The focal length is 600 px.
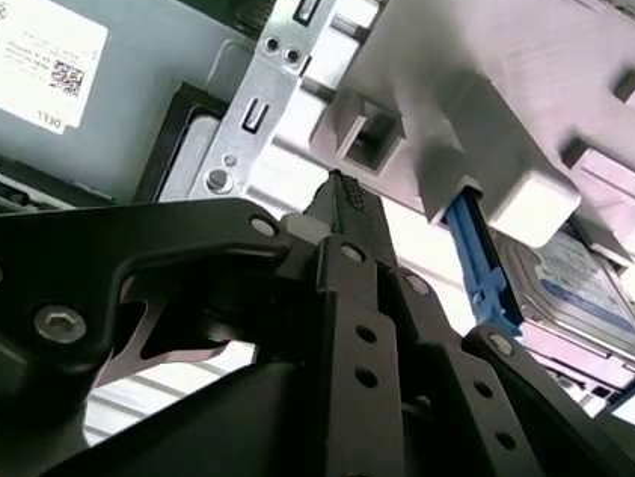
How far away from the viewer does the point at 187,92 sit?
0.192 m

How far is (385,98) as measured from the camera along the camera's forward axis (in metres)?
0.355

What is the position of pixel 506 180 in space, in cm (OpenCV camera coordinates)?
(7.5, -2.3, 23.9)

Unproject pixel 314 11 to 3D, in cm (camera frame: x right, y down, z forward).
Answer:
(-0.1, -6.5, 17.3)

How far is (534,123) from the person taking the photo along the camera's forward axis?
36.0cm

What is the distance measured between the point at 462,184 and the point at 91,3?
8.70 inches

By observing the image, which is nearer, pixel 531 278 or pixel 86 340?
pixel 86 340

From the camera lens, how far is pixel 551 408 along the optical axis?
0.104 m

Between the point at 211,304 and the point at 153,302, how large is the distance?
1.3 cm

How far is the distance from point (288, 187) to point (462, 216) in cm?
11.8

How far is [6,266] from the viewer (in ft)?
0.255

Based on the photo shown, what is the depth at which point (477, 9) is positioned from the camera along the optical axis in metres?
0.329

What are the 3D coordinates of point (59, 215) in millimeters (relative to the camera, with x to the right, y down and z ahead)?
(-40, -4, 91)

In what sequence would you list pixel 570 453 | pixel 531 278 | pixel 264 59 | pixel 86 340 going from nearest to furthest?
pixel 86 340
pixel 570 453
pixel 264 59
pixel 531 278

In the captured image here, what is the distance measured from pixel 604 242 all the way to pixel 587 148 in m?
0.059

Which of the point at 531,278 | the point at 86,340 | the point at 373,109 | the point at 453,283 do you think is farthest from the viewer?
the point at 453,283

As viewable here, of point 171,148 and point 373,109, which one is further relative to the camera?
point 373,109

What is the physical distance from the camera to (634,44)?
33.6 cm

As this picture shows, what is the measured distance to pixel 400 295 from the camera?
0.120m

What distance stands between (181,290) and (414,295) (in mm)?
47

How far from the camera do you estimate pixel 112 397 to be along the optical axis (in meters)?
0.482

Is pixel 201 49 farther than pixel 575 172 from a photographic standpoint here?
No
